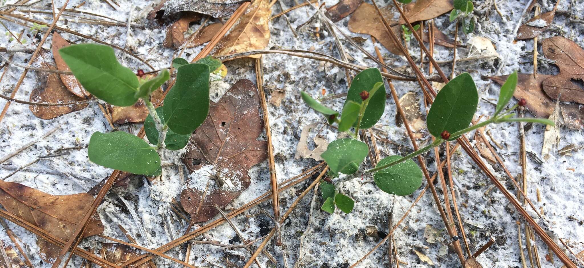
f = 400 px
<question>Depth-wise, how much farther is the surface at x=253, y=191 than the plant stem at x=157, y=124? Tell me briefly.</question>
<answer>The surface at x=253, y=191 is 4.0 cm farther back.</answer>
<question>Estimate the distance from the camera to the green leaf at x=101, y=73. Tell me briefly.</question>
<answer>The camera is 14.4 cm from the green leaf at x=101, y=73.</answer>
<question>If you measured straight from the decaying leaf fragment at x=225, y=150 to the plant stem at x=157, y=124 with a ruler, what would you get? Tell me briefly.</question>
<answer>4.8 cm or so.</answer>
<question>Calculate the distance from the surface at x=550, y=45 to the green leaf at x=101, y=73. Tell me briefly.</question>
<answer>I'd say 25.2 cm.</answer>
